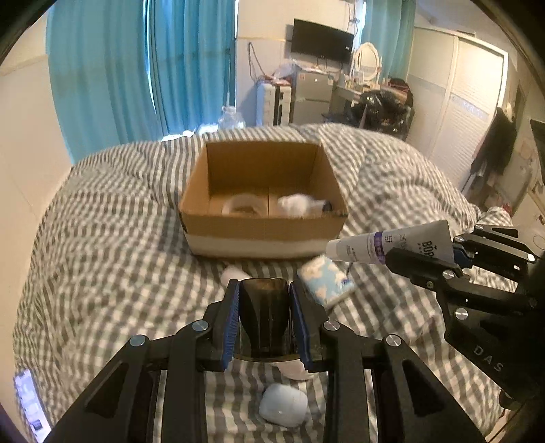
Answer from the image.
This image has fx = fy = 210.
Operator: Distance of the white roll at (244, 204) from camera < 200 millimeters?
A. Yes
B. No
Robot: B
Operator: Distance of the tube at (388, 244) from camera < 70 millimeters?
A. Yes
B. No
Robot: B
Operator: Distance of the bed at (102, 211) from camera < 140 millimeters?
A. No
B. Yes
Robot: A
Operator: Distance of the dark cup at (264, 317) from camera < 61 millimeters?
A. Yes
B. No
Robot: B
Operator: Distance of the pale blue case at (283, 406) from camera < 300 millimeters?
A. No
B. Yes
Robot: B
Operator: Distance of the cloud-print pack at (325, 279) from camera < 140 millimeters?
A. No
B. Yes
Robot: A
